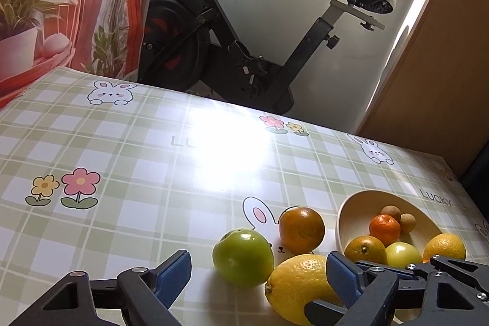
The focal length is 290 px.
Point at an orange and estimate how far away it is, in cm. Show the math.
Location: (300, 225)
Edge pixels: (279, 232), (324, 228)
Size in pixels = √((324 − 279)² + (232 − 228)²) = 45 px
True size ≈ 4.1 cm
Depth = focal length × true size ÷ size in pixels = 290 × 4.1 ÷ 45 = 26.4 cm
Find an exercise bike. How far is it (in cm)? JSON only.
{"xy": [180, 56], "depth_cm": 105.2}
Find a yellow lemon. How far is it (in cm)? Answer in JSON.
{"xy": [446, 244], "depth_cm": 26.7}
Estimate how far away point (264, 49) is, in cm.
124.1
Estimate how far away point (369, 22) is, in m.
0.77
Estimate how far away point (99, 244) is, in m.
0.20
